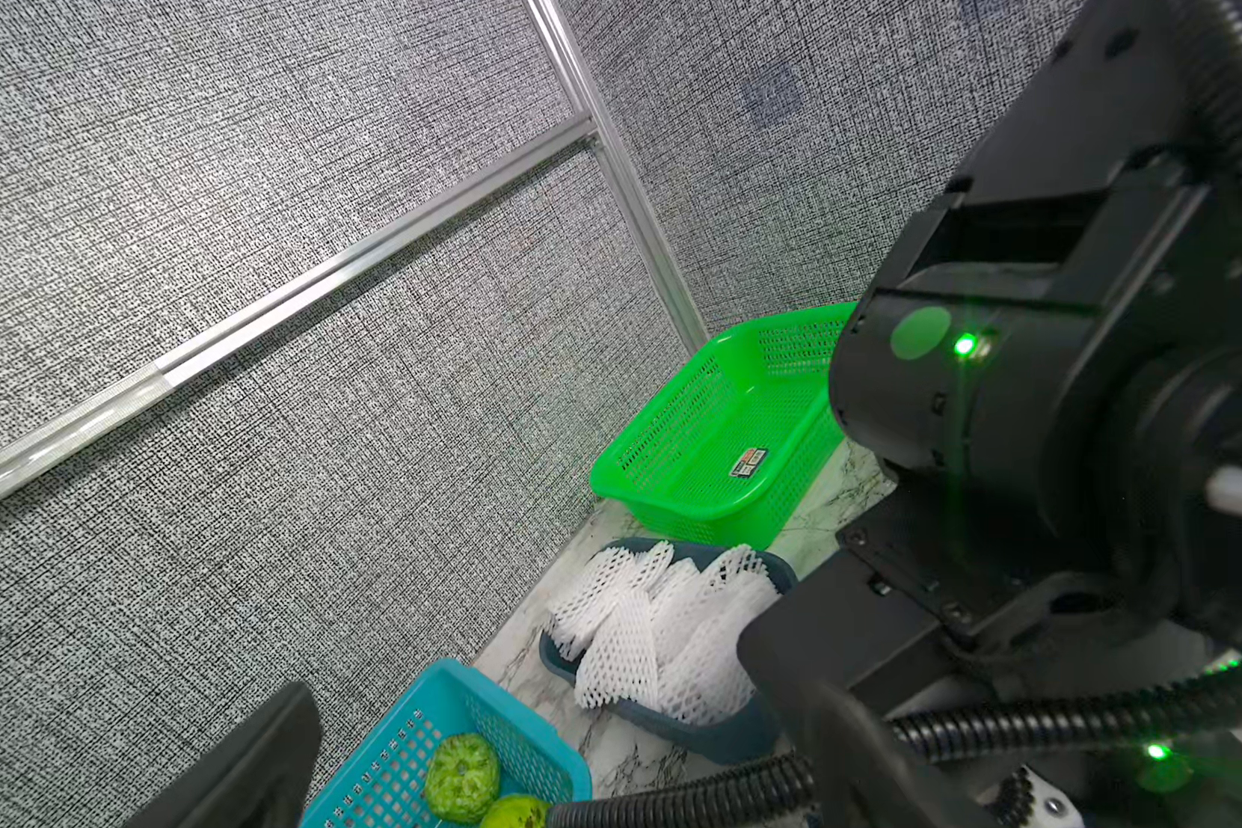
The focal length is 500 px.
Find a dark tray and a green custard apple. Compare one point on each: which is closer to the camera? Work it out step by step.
Dark tray: at (736, 740), depth ≈ 35.2 cm
Green custard apple: at (461, 781), depth ≈ 43.0 cm
Depths: 35.2 < 43.0
Closer to the camera: dark tray
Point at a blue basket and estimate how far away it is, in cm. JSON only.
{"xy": [366, 818], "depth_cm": 45.2}
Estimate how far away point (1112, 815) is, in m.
0.16
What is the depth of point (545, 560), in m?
0.75
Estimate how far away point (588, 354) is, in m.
0.84
